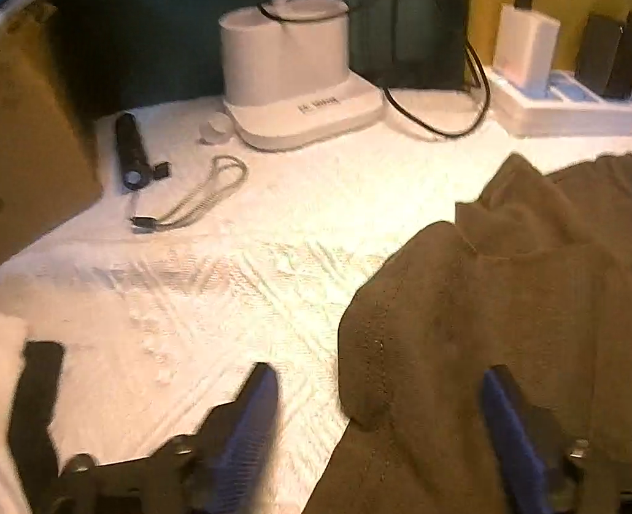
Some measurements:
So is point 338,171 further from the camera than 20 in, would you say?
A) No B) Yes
A)
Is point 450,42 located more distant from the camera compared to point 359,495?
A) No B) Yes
B)
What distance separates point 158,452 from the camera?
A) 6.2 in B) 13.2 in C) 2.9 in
C)
